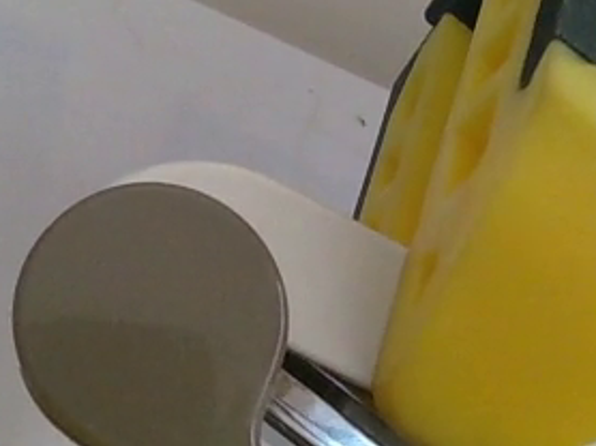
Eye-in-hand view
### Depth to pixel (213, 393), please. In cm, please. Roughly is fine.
8 cm

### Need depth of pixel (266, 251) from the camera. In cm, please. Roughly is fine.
8 cm

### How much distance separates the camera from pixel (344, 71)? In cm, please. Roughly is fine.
62 cm

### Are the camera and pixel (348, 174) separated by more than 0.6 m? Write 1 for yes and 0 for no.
0

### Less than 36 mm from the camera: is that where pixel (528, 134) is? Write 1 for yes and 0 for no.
0

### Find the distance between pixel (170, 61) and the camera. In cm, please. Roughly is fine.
55 cm

